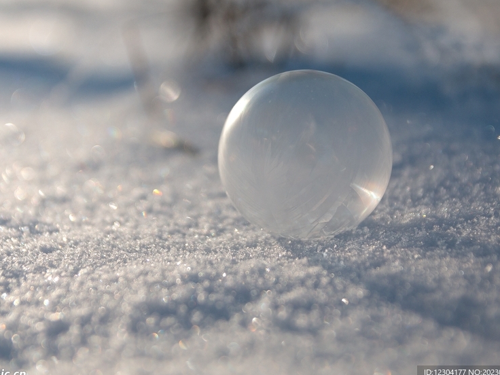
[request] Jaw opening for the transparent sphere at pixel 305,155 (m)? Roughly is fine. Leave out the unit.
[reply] 0.06
